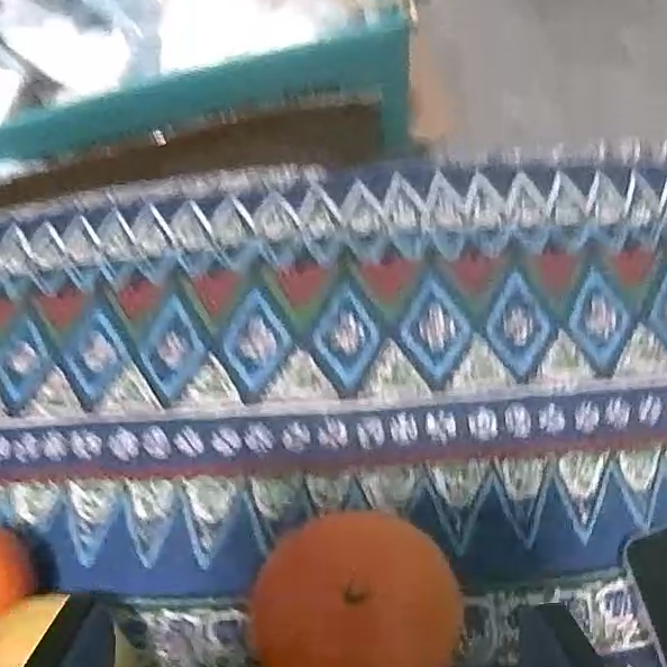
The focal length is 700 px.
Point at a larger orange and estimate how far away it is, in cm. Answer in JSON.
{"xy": [356, 611], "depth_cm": 19.0}
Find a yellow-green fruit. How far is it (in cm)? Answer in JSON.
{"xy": [1, 646], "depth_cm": 19.0}
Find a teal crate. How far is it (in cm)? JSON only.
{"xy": [363, 58], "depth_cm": 40.1}
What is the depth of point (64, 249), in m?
0.29
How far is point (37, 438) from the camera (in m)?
0.28
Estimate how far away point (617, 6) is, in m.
0.94
